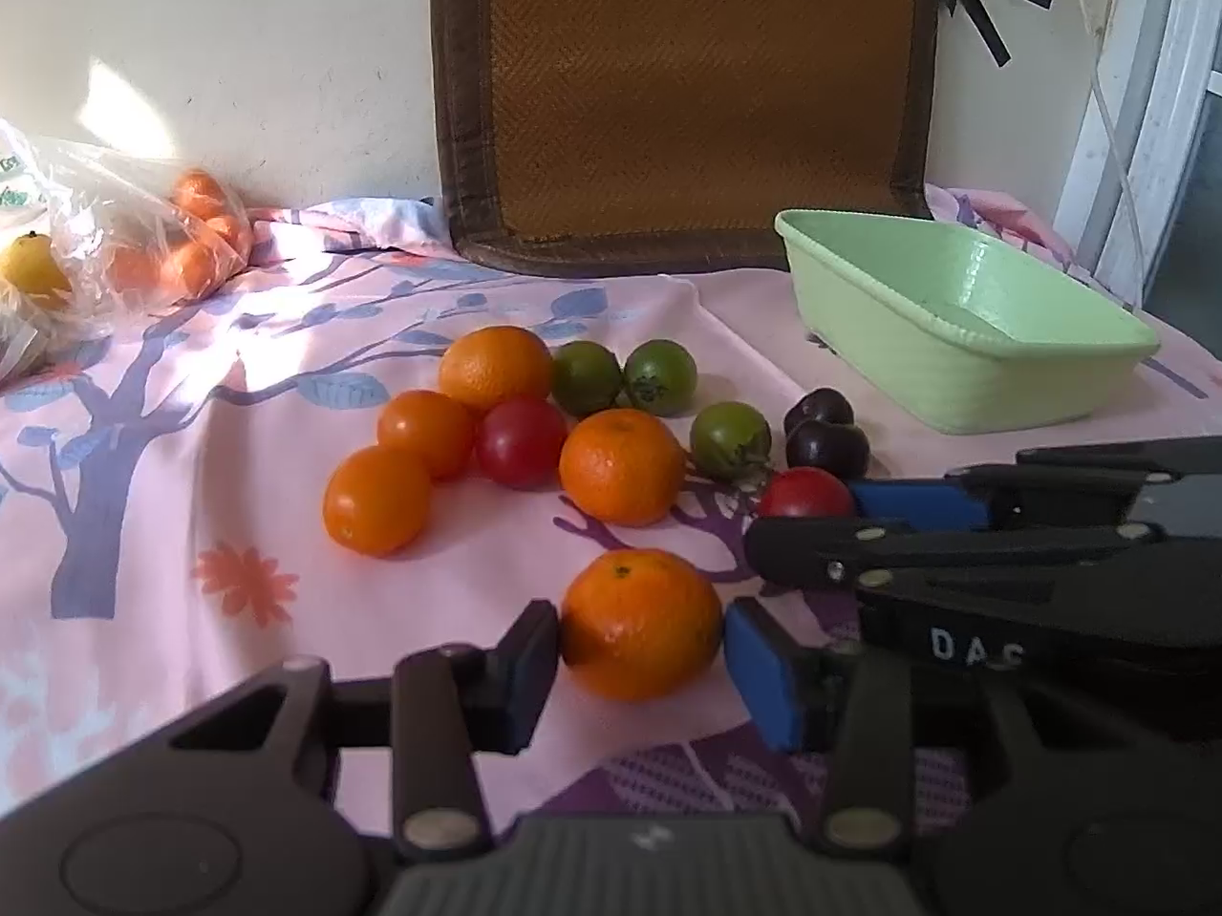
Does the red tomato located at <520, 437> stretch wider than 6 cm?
no
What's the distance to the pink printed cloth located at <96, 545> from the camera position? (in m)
0.173 m
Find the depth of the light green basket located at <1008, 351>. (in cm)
24.4 cm
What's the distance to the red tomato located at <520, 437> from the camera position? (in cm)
21.7 cm
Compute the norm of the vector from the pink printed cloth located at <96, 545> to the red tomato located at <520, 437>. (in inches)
5.7 in
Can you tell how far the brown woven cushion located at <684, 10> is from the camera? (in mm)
407 mm
